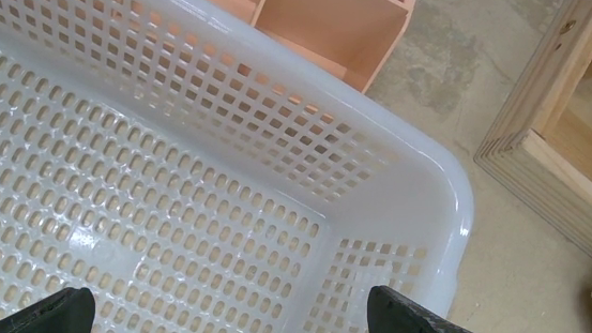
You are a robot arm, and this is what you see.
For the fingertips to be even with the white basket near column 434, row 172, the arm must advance 4.1 in.
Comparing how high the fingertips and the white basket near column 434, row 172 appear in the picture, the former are lower.
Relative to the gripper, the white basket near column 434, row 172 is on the right.
